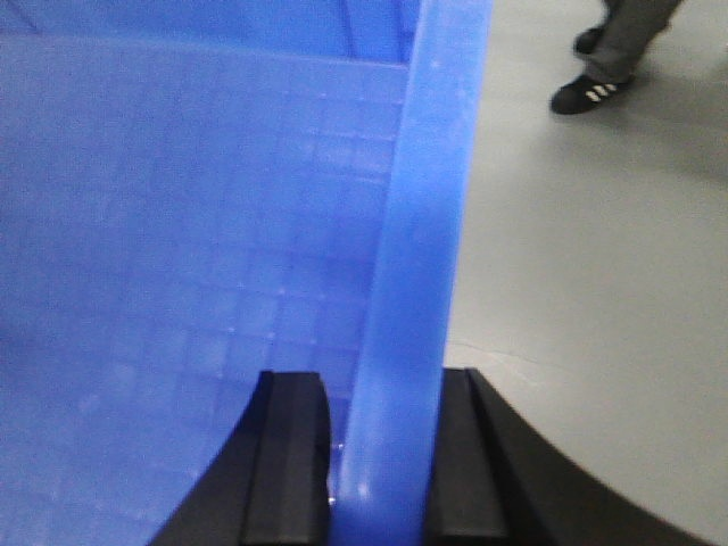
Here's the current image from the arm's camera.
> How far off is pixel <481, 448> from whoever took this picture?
9.1 centimeters.
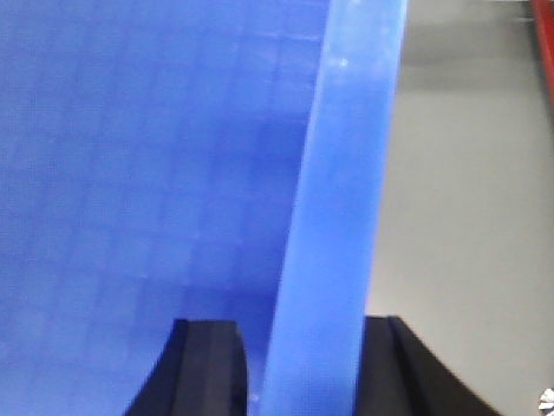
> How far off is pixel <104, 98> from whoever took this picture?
29.2 centimeters.
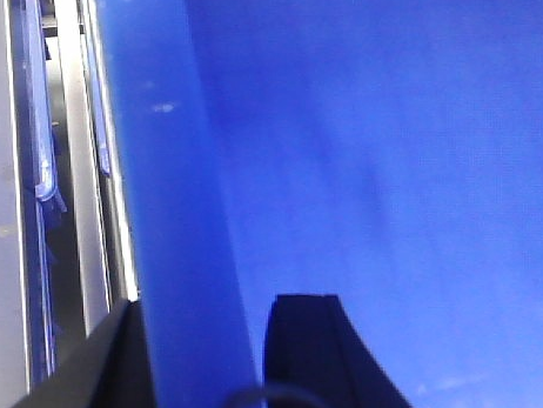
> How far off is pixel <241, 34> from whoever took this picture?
27.9 centimeters.
